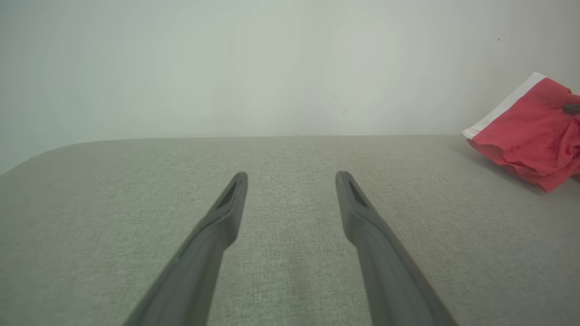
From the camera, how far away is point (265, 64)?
47.2 cm

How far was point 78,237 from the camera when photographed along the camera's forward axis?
0.180 meters

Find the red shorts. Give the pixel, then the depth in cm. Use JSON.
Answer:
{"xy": [525, 140], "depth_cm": 28.1}

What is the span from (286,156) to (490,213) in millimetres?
247

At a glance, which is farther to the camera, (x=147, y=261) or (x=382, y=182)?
(x=382, y=182)

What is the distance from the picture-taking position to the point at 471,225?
21.2cm

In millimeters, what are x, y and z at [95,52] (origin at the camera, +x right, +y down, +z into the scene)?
(-385, -236, 408)

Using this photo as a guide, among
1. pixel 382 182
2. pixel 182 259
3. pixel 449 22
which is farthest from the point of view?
pixel 449 22

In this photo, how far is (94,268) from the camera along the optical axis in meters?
0.158

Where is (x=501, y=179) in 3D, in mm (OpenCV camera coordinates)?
(296, 11, 293)

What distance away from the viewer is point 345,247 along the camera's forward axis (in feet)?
0.602

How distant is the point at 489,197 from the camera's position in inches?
10.01

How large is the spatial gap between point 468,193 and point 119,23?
2.087ft

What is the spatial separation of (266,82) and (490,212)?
452mm

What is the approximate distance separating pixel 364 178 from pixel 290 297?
0.556 ft

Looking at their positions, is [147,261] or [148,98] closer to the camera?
[147,261]

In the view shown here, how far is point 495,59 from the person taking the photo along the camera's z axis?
21.55 inches

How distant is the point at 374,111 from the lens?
569mm
